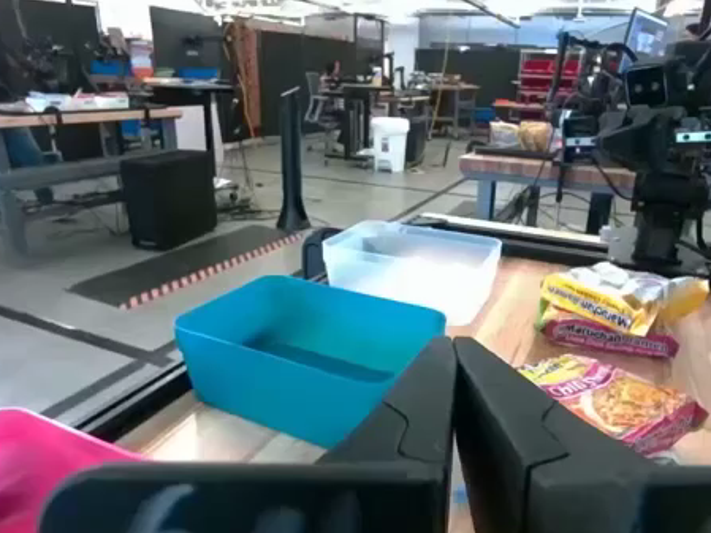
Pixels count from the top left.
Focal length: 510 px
the spot at pixel 157,252 camera depth = 3.54 metres
sensor-to-spot at pixel 366,438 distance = 0.06 metres
the spot at pixel 344,117 camera distance = 5.89 metres
